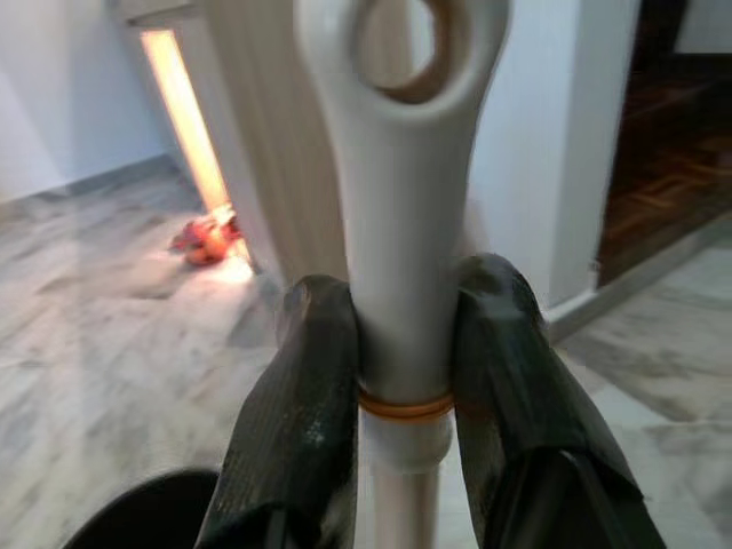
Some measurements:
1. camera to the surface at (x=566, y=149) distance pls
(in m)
About 0.832m.
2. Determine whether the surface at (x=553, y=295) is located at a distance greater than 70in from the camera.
Nope.
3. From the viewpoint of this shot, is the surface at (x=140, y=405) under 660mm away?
Nope.
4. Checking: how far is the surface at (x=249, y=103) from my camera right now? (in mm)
About 929mm.
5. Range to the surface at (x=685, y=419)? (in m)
About 0.874m.
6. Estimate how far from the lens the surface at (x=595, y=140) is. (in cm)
About 84.1cm.
